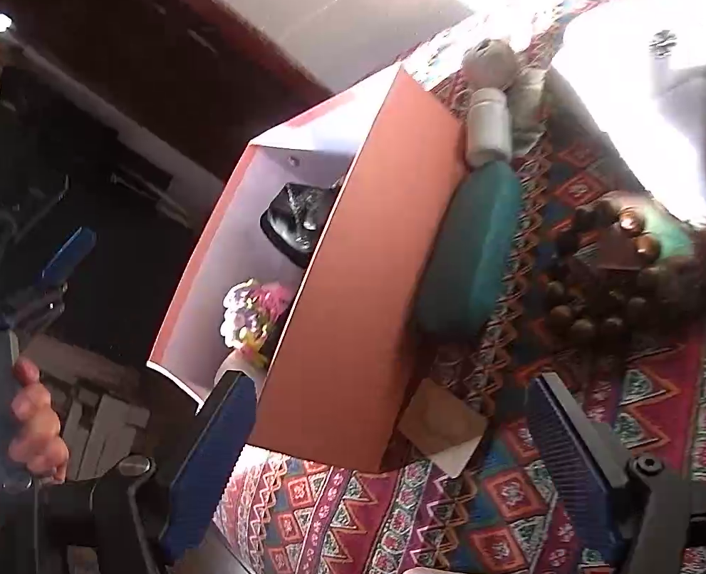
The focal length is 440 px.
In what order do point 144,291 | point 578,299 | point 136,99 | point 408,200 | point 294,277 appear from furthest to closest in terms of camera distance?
point 144,291 > point 136,99 > point 294,277 > point 408,200 > point 578,299

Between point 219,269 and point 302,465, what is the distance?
10.73 inches

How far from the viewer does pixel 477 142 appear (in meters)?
0.367

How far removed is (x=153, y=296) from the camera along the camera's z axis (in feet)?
7.262

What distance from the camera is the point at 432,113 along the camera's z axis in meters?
0.357

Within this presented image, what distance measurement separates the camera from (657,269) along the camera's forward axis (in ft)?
0.715

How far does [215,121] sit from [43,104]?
842mm

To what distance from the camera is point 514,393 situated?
10.84 inches

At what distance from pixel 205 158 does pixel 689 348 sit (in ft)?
5.820

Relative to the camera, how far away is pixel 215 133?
1.686 m

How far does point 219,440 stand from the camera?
0.098m

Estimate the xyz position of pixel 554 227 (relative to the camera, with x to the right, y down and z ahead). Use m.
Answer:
(0.154, -0.044, 0.308)

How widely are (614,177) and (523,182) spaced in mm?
84

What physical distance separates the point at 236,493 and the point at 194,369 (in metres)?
0.161

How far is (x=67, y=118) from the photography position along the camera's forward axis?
1564 mm

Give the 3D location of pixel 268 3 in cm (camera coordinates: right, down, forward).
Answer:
(-19.1, -59.4, 77.7)

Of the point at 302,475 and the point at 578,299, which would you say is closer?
the point at 578,299

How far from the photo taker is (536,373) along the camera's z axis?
27.0 cm

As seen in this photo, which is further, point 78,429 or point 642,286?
point 78,429

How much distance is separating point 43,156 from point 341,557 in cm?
227.0

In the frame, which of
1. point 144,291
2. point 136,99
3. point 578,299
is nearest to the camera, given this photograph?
point 578,299

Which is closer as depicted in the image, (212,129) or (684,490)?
(684,490)

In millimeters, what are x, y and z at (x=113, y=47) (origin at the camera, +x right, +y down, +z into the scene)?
(-960, -904, 1336)
